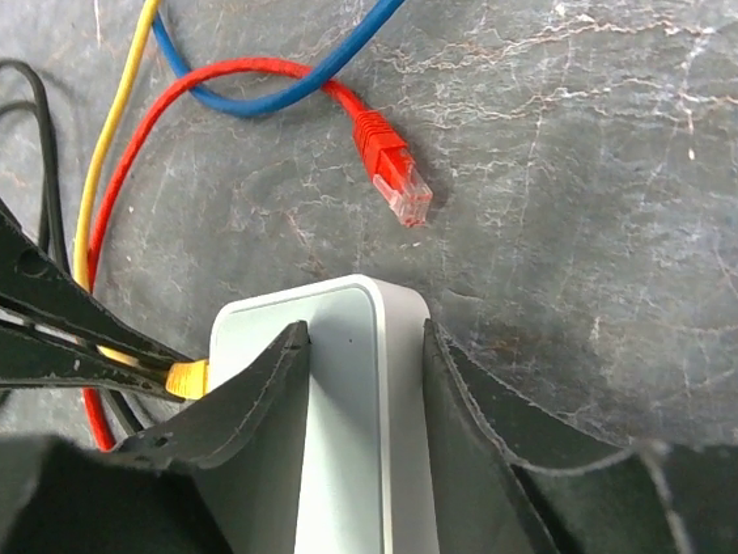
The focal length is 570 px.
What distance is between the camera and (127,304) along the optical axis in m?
0.269

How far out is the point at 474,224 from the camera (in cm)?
15.3

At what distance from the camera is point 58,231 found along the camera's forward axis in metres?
0.335

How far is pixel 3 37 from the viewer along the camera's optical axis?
49.7cm

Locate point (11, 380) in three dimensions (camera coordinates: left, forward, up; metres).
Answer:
(0.100, 0.158, -0.029)

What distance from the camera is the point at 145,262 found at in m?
0.264

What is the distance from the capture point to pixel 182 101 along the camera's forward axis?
0.878ft

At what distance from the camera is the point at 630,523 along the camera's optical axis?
0.113 ft

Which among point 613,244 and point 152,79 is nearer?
point 613,244

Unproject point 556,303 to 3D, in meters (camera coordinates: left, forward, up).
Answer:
(-0.045, 0.135, -0.006)

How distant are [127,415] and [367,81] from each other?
0.173m

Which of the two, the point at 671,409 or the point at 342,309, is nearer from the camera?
the point at 671,409

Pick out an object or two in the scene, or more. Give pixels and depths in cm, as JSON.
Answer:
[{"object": "switch box", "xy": [361, 478], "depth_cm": 13.2}]

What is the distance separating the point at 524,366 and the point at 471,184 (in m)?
0.051

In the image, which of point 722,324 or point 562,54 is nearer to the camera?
point 722,324

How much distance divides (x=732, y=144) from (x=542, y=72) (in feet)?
0.165

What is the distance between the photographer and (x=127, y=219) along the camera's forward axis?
0.284 meters
